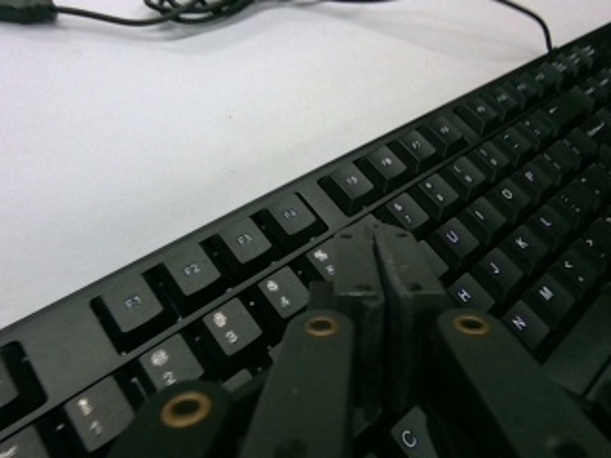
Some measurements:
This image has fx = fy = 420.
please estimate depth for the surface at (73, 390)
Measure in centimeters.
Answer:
around 11.0 centimeters
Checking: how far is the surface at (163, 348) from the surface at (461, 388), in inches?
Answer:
around 3.3 inches
